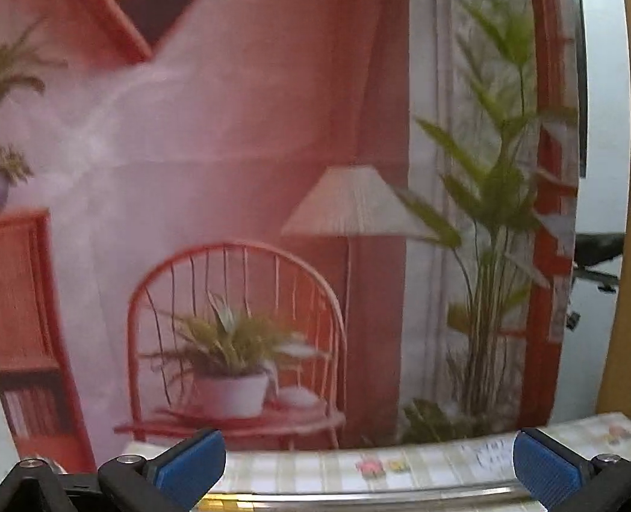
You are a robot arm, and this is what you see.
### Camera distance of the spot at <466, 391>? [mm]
832 millimeters or so.

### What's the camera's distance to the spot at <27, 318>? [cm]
Looks like 70.4 centimeters.

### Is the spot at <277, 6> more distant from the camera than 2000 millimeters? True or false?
False

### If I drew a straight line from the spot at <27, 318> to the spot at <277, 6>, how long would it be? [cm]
Just about 69.4 centimeters.

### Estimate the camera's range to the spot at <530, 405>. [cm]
About 84.9 centimeters.

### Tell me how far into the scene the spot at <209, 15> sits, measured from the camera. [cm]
It's about 67.7 centimeters away.

